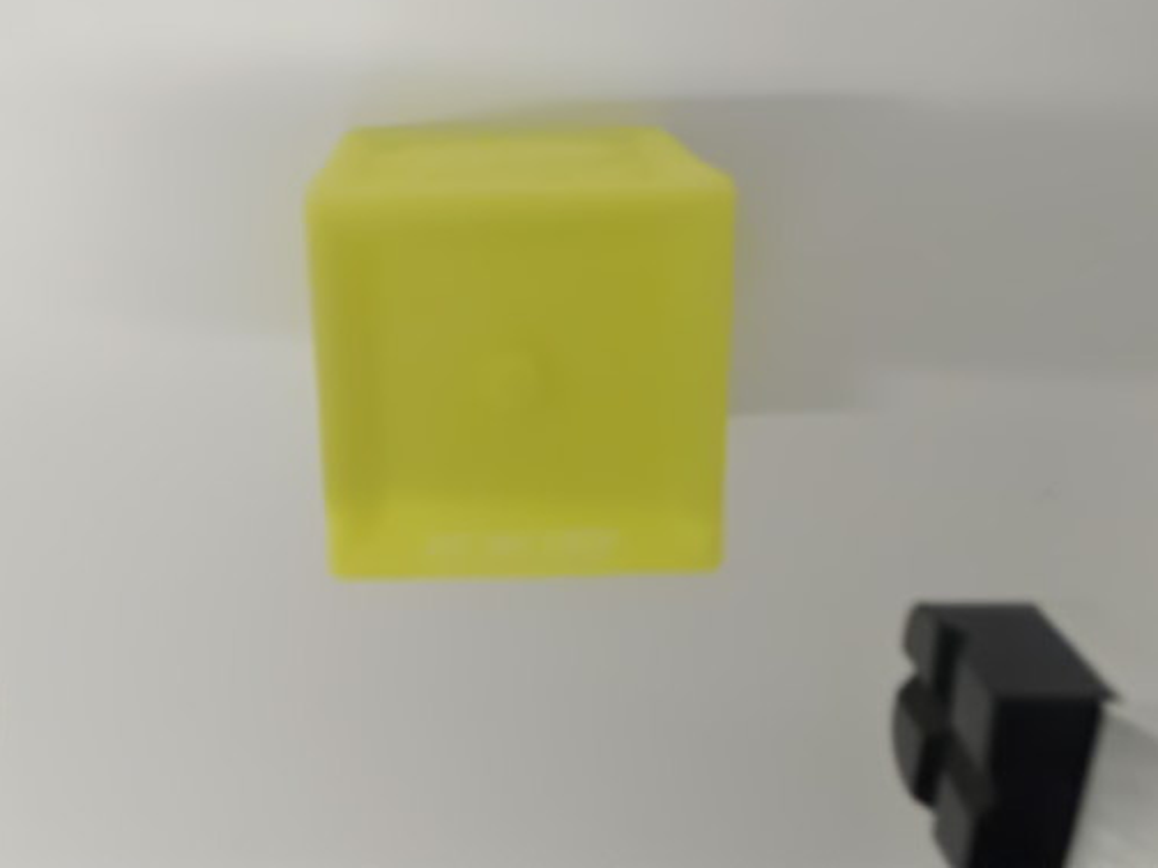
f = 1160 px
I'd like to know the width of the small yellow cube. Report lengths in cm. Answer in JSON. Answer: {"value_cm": 5.5}
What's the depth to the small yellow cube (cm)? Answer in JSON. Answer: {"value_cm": 15.3}
